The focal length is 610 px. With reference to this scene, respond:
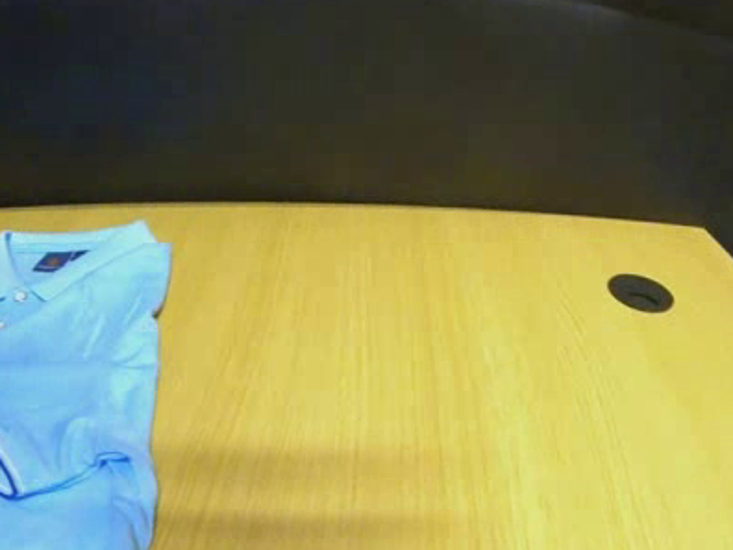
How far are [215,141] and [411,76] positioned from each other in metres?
0.179

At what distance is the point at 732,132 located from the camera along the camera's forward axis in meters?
0.471

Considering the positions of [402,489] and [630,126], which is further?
[630,126]

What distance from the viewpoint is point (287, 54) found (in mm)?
430

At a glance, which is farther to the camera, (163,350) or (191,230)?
(191,230)

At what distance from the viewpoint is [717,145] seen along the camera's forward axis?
19.06 inches

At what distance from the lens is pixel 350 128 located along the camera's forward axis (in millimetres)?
487

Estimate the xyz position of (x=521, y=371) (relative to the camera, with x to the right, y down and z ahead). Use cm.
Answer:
(9.5, 6.3, 34.5)

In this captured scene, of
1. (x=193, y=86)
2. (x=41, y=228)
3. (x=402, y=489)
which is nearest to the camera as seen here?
(x=402, y=489)

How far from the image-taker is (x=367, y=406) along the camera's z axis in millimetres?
317

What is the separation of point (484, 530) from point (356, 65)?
0.375 meters

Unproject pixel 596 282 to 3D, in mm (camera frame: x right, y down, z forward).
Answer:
(182, 3, 443)

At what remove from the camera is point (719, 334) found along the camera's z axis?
1.270 feet

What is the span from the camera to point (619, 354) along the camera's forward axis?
0.365 meters

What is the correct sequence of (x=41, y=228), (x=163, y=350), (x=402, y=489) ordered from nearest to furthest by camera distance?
(x=402, y=489), (x=163, y=350), (x=41, y=228)

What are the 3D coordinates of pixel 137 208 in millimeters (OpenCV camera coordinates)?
(-217, -77, 539)

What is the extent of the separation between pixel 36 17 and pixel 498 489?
48.6 centimetres

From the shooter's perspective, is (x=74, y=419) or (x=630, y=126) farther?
(x=630, y=126)

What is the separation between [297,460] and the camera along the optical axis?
0.279 meters

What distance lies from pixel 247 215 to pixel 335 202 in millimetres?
84

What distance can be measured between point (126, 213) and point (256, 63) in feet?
0.692

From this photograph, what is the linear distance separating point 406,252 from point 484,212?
11.9cm

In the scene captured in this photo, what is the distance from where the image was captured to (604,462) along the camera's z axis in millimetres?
284
